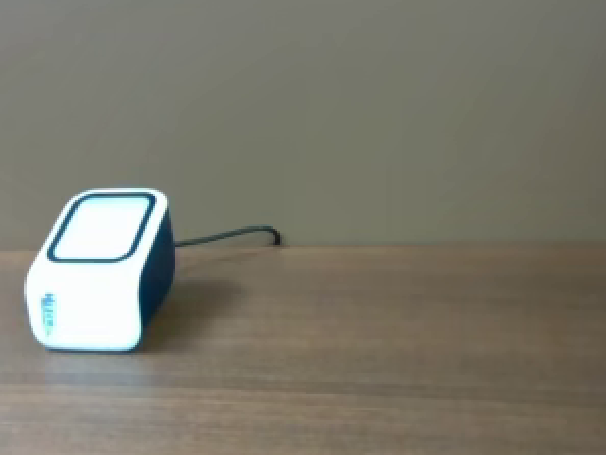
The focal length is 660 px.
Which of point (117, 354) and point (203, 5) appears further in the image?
point (203, 5)

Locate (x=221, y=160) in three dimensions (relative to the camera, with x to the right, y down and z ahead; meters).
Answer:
(-0.076, -0.062, 0.625)

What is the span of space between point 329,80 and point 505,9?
0.15 meters

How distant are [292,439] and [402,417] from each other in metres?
0.07

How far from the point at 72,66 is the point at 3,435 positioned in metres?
0.34

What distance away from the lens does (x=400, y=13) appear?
55.3 centimetres

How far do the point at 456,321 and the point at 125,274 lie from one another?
0.24m

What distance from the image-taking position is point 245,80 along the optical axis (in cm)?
59.1

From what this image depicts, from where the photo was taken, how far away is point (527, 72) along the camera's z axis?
1.832 feet

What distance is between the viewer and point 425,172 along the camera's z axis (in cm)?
60.4

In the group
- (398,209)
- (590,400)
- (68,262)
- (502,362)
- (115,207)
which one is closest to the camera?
(590,400)

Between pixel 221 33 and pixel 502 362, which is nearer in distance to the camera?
pixel 502 362

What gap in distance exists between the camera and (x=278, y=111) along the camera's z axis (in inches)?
23.57

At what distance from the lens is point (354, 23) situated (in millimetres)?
561

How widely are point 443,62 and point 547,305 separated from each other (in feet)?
0.71

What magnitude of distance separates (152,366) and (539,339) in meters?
0.28

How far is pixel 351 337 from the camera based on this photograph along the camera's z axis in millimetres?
483

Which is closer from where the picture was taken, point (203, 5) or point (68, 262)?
point (68, 262)

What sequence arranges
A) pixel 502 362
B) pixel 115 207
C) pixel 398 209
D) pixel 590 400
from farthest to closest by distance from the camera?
pixel 398 209
pixel 115 207
pixel 502 362
pixel 590 400

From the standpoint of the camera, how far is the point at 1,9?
593mm

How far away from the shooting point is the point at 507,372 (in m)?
0.43

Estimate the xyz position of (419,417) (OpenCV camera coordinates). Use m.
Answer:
(0.070, 0.114, 0.391)

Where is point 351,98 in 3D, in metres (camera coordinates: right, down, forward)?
(0.043, -0.112, 0.586)
